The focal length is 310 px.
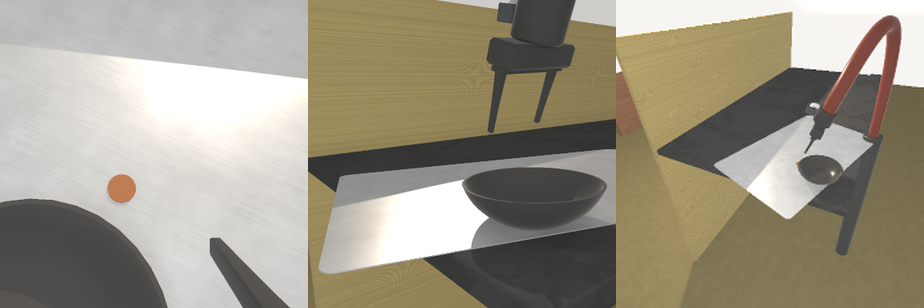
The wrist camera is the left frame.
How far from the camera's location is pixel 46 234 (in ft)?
0.676

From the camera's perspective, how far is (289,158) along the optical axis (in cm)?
26.6

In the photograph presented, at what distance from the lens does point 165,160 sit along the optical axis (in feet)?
0.817

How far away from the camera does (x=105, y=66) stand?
0.260 meters

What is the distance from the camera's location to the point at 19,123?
0.779ft

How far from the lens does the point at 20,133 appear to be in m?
0.236

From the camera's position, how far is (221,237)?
242 mm

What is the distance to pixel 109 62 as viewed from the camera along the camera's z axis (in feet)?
0.857

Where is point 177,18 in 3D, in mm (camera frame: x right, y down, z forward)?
(22, -126, 282)

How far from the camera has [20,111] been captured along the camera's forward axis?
0.239 m

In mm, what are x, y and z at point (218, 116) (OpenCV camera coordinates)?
(54, -32, 265)
